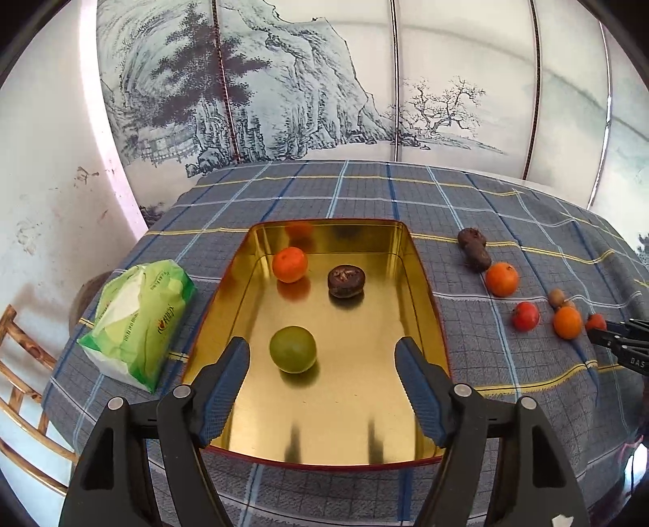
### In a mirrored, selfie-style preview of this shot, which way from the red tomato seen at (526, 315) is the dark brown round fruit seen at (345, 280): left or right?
right

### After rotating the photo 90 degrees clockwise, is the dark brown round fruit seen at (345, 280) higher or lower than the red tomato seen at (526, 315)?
higher

